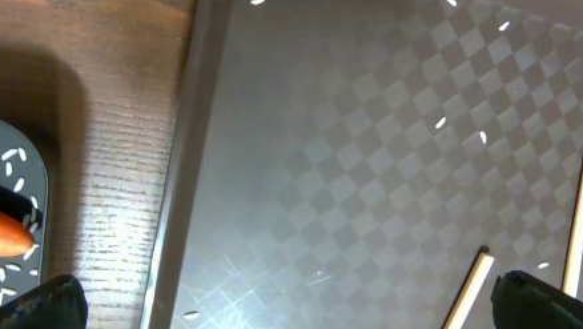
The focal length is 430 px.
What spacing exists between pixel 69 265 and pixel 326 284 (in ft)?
0.42

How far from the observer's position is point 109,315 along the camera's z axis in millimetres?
217

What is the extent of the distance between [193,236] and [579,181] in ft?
0.75

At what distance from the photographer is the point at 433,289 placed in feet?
0.83

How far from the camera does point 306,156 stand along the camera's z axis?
21.9 centimetres

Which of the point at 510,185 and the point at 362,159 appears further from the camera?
the point at 510,185

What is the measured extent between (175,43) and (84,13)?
0.131ft

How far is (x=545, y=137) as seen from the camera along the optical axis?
0.810 feet

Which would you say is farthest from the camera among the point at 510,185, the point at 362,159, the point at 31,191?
the point at 510,185

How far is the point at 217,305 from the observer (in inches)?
8.89

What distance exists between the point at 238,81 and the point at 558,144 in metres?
0.19

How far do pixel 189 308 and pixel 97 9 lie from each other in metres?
0.15

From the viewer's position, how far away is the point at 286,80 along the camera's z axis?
208 mm

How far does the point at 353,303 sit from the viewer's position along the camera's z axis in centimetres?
24.3

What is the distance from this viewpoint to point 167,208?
8.17 inches

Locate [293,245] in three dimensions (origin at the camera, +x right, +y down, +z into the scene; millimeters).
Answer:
(1, 42, 228)

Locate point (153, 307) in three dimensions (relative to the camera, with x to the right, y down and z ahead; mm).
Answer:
(-68, 70, 216)

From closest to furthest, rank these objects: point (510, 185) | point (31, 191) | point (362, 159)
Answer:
point (31, 191)
point (362, 159)
point (510, 185)

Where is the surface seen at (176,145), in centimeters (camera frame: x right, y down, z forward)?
(-5.4, -0.9, 20.2)

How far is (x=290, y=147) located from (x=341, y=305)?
0.310ft

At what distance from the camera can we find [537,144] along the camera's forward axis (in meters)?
0.25

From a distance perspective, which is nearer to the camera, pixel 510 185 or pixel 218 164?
pixel 218 164
